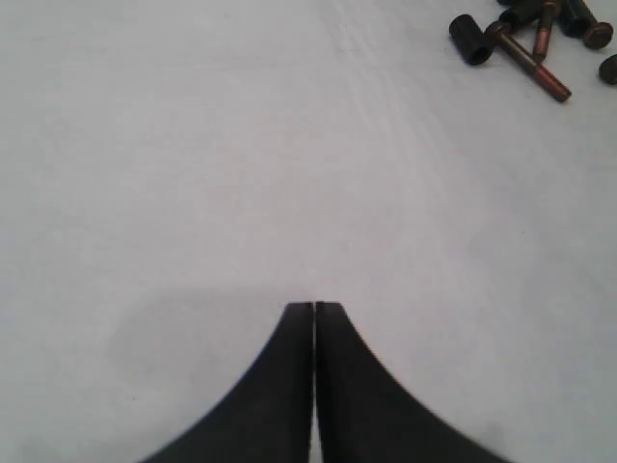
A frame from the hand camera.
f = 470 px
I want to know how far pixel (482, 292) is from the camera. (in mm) It's about 180 mm away.
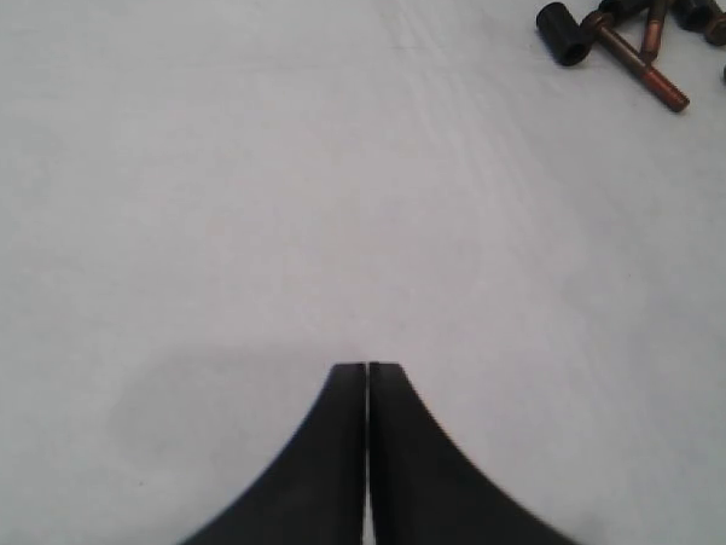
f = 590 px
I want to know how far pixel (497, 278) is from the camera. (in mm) It's about 248 mm away.
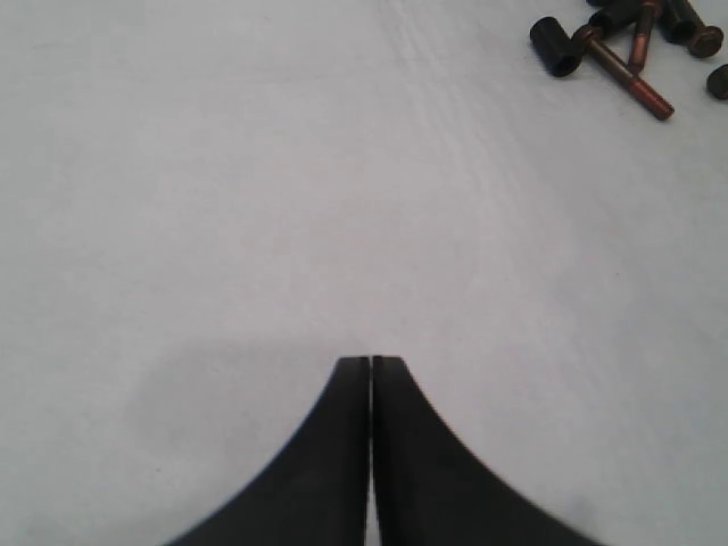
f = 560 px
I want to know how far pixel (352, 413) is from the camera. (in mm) It's about 91 mm away.
